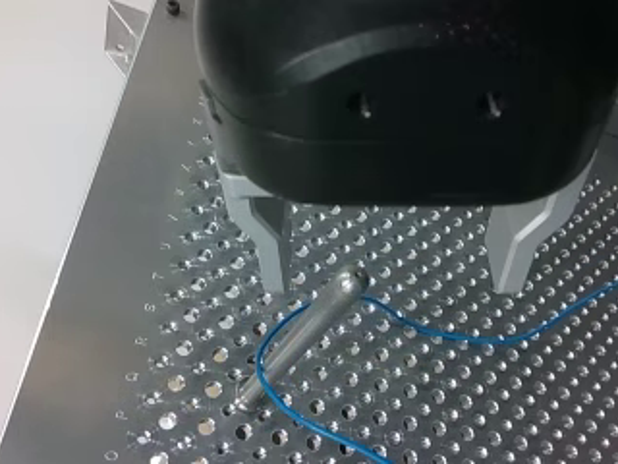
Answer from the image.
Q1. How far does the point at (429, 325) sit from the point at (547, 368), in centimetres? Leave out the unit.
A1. 9.5

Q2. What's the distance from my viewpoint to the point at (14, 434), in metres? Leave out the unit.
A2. 0.286

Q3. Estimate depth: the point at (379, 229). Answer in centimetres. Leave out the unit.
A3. 41.7

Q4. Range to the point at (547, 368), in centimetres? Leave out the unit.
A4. 40.6

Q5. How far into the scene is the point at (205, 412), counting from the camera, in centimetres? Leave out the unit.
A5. 31.8

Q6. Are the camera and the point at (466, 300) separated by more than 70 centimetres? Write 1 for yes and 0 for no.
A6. 0

